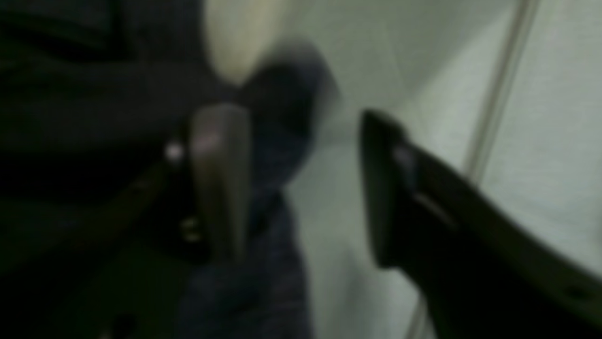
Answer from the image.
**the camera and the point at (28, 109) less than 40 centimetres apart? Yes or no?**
yes

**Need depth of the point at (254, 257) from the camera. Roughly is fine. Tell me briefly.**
That's 17 centimetres.

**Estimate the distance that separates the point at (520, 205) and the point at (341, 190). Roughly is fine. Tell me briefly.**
I get 10 centimetres.

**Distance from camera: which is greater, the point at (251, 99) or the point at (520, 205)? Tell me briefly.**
The point at (520, 205) is farther.

